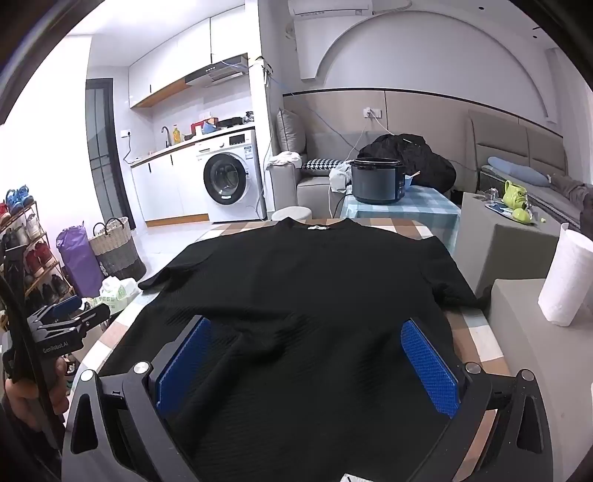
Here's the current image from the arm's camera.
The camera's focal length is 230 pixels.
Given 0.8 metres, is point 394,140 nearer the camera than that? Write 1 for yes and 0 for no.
0

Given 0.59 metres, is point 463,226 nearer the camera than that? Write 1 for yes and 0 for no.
0

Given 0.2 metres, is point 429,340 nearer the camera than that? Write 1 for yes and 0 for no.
1

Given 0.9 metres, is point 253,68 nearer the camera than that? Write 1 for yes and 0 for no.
0

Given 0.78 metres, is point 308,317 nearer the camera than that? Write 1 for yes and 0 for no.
1

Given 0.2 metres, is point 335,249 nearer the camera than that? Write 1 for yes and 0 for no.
0

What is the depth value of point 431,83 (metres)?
1.859 metres

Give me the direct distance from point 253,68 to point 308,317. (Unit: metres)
2.343 metres

